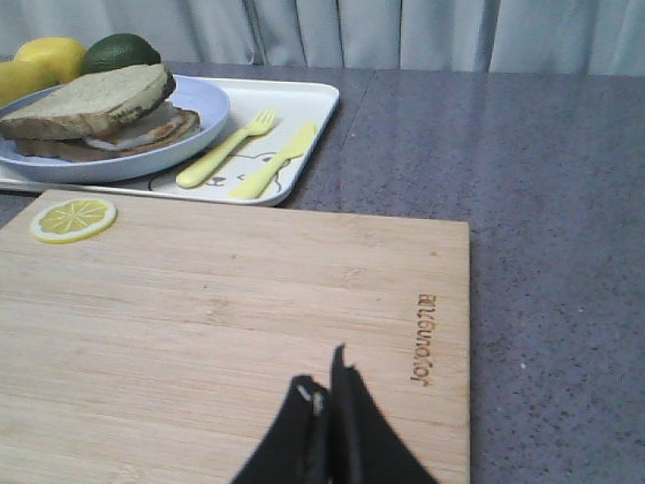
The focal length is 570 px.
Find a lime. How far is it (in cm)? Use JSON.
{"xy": [121, 50], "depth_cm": 61.7}
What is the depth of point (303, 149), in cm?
52.1
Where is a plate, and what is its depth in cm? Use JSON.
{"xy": [196, 95], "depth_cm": 61.8}
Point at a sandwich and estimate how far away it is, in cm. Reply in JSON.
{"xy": [111, 113], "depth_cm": 45.9}
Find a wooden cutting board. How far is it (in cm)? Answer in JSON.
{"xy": [127, 360], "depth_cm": 30.3}
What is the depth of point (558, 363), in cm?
31.0
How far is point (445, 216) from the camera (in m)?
0.437
